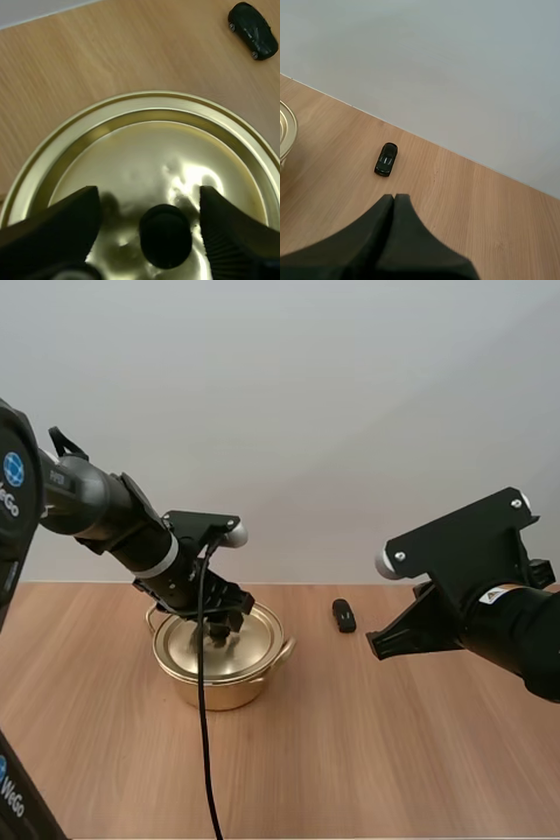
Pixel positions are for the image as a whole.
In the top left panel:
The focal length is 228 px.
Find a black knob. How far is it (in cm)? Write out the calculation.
Position in the image: (165, 235)
Endpoints: (140, 238), (191, 234)
Apparent size = sqrt((191 - 140)**2 + (238 - 234)**2) = 51 px
True size ~ 2.6 cm
Distance from the camera = focal length * true size / apparent size = 228 * 2.6 / 51 = 11.6 cm
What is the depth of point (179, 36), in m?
0.247
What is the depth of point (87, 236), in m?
0.107
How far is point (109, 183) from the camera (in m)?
0.137
